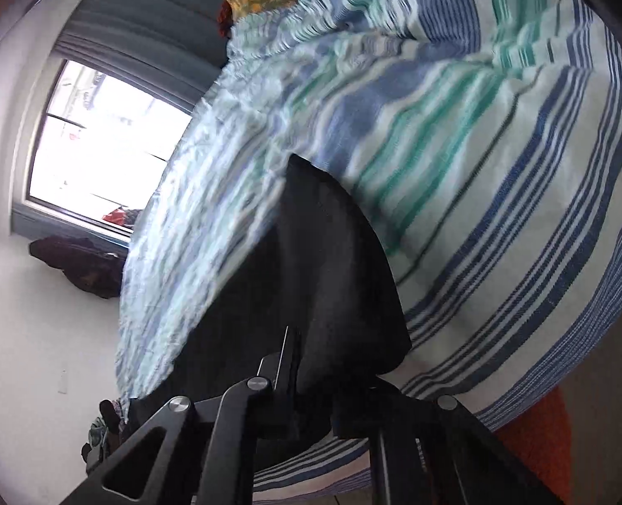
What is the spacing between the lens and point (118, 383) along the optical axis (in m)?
0.736

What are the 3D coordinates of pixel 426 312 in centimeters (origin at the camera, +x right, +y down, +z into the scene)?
(5.1, 2.6, 10.3)

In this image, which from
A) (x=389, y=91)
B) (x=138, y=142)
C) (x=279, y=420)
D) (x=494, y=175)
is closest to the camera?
(x=279, y=420)

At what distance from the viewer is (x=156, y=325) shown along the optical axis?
0.391 metres

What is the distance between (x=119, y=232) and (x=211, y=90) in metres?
2.380

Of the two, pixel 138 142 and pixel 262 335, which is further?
pixel 138 142

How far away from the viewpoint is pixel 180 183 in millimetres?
695

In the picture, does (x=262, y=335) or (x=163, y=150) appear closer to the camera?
(x=262, y=335)

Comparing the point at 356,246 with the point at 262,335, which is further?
the point at 262,335

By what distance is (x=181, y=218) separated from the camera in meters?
0.478

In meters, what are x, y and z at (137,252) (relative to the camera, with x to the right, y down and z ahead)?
(-0.925, -0.015, 1.134)

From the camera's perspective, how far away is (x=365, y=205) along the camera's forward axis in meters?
0.141

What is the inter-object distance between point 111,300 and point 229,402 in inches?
121.43

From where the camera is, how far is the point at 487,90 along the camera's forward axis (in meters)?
0.089

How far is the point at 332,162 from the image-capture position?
17.0 centimetres

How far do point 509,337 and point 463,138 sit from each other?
0.302ft

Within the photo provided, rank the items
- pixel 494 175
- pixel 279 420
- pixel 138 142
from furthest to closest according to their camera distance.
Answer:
pixel 138 142 → pixel 494 175 → pixel 279 420

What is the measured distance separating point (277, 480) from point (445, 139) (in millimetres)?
250

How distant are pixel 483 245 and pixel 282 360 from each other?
0.306 ft

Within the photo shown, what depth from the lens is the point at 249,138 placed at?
317 mm

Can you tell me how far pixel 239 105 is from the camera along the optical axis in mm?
463

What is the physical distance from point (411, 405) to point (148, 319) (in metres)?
0.553

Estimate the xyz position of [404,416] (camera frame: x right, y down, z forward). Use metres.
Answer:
(0.027, 0.046, 0.058)
